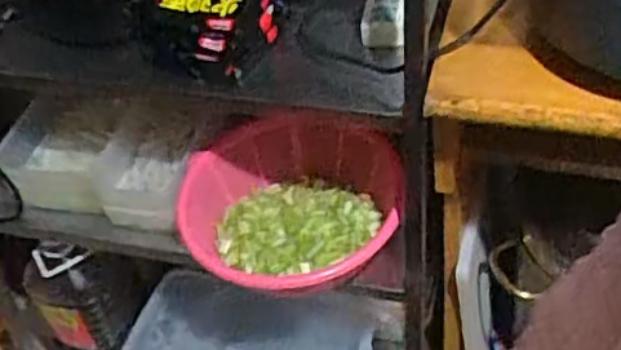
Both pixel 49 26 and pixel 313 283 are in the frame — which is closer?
pixel 313 283

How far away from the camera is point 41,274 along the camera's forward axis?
1.496 m

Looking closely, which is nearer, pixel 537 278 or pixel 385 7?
pixel 385 7

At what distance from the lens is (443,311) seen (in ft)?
4.656

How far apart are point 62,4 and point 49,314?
671mm

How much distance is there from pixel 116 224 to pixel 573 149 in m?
0.764

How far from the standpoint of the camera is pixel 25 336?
1.869m

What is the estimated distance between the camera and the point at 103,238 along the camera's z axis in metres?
1.367

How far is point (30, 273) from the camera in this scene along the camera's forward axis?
150.8cm

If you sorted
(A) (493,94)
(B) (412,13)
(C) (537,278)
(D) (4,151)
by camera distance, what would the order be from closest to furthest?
1. (A) (493,94)
2. (B) (412,13)
3. (C) (537,278)
4. (D) (4,151)

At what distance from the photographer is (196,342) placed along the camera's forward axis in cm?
148.4

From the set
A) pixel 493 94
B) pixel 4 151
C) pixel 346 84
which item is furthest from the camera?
pixel 4 151

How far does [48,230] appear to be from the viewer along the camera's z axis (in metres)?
1.380

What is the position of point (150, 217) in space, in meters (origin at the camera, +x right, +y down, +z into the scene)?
(-0.269, 0.071, 1.333)

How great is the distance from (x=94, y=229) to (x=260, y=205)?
0.300 metres

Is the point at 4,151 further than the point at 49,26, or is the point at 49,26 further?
the point at 4,151

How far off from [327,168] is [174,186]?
0.262m

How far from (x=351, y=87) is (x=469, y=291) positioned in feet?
2.261

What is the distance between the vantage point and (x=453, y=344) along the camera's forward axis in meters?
1.485

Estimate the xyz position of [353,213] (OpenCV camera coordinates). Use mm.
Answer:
(69, 62, 1246)

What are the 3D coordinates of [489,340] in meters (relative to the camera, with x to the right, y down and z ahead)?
(0.390, 0.358, 1.691)

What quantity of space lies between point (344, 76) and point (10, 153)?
2.360 ft

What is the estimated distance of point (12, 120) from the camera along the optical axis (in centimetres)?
145.0
